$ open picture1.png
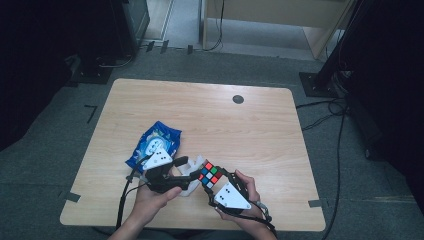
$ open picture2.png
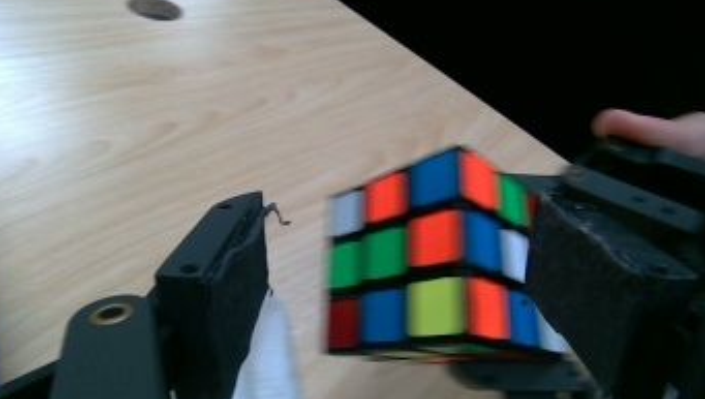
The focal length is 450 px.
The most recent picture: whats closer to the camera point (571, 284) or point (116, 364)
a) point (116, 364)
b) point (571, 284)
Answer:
a) point (116, 364)
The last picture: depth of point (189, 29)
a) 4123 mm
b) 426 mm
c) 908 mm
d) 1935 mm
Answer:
b) 426 mm
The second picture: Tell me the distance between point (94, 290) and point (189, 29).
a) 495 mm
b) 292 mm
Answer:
b) 292 mm
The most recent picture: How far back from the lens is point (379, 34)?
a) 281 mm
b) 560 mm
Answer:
b) 560 mm
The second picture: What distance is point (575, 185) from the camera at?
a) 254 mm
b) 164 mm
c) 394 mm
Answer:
b) 164 mm
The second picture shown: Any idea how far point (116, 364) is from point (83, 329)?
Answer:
11 mm
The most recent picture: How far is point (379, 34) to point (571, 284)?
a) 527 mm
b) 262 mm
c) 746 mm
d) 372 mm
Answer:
a) 527 mm
